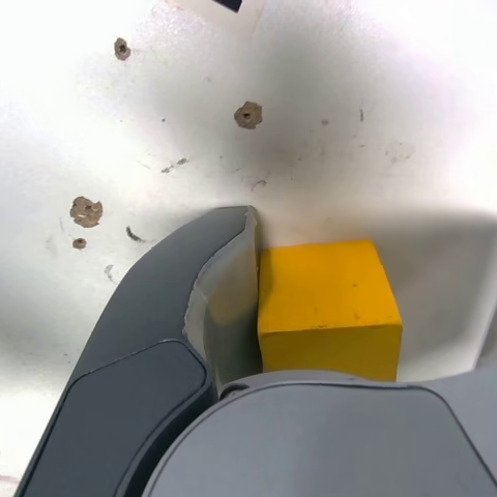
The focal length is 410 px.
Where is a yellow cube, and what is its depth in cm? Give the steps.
Position in the image: (328, 294)
Opposite edges: (259, 310), (399, 310)
Size in pixels = 399 − 259 = 140 px
Real size ≈ 3.9 cm
Depth = focal length × real size ÷ size in pixels = 410 × 3.9 ÷ 140 = 11.4 cm
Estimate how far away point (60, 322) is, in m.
0.170
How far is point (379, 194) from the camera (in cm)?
13.1
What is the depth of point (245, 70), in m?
0.110
